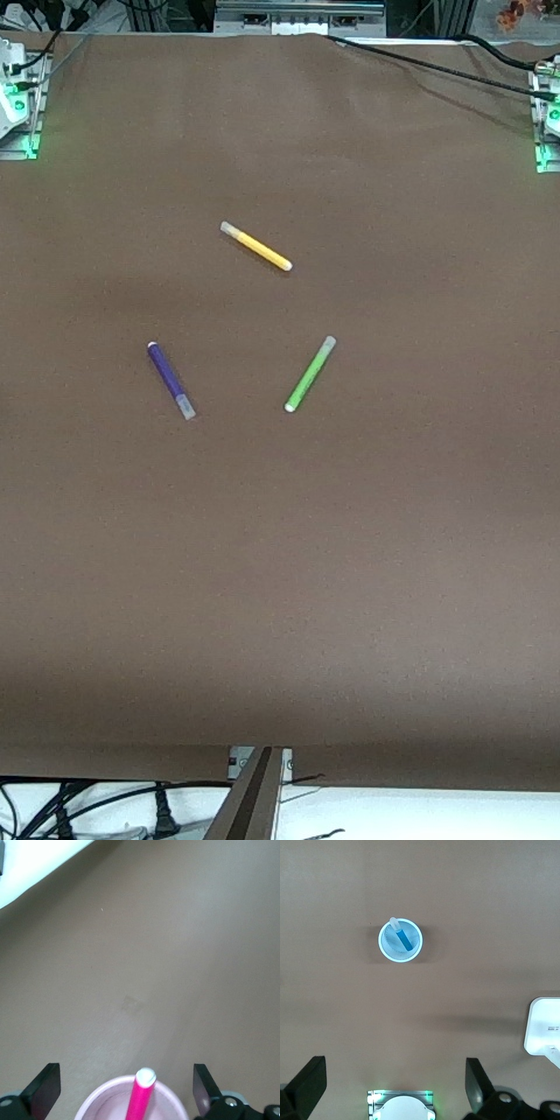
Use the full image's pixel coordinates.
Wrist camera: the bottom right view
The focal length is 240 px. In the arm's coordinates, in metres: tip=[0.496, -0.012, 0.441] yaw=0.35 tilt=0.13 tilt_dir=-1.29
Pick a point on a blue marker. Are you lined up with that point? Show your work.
Blue marker: pixel (403, 937)
Where the gripper would land: (409, 957)
Offset right in the picture ~ -0.010 m
Offset up in the picture ~ 0.054 m
Picture right, in the arm's axes = (cos(yaw), sin(yaw)) = (cos(0.35), sin(0.35)) = (0.939, 0.343)
Picture up, in the arm's axes = (-sin(yaw), cos(yaw)) = (-0.343, 0.939)
Move = offset right * picture right + offset up * picture up = -0.010 * (0.939, 0.343) + 0.054 * (-0.343, 0.939) = (-0.028, 0.047) m
Goal = tip + move = (0.496, -0.012) + (-0.028, 0.047) = (0.468, 0.035) m
Length of the move = sqrt((-0.028)**2 + 0.047**2) = 0.055 m
Lined up (within 0.02 m)? 0.055 >= 0.02, so no
